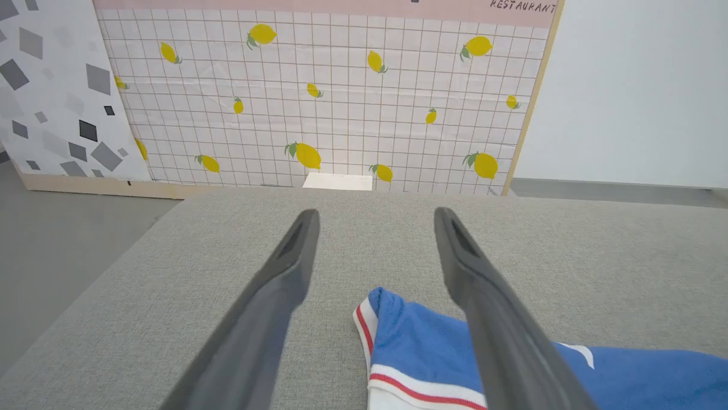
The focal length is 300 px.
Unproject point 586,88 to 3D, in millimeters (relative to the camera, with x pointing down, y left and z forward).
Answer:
(-363, -692, 891)

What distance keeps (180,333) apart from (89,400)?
7.1 centimetres

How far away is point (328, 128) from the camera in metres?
0.84

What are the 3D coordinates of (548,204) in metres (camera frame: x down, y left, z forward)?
(-0.001, -0.268, 0.427)

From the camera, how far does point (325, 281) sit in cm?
29.3

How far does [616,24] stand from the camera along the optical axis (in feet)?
2.60

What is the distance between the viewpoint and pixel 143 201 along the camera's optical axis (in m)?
0.99

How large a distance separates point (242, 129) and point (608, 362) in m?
0.90

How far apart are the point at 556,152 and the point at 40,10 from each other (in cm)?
155.0

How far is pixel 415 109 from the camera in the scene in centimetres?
80.3

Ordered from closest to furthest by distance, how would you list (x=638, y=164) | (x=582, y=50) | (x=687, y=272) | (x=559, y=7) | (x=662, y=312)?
(x=662, y=312) < (x=687, y=272) < (x=559, y=7) < (x=582, y=50) < (x=638, y=164)

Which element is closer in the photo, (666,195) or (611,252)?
(611,252)

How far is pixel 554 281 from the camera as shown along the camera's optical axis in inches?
11.58

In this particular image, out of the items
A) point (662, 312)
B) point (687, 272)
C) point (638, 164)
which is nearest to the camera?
point (662, 312)

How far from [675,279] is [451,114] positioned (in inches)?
23.98

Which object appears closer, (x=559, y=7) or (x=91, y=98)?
(x=559, y=7)

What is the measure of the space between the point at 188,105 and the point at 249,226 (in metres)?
0.65

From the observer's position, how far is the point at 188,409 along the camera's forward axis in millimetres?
48

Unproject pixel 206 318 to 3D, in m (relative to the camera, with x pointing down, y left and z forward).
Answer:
(0.100, 0.139, 0.260)

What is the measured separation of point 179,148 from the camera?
889mm

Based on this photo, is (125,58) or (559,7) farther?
(125,58)

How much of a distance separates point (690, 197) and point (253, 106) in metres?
1.61

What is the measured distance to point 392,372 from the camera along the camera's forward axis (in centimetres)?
21.1
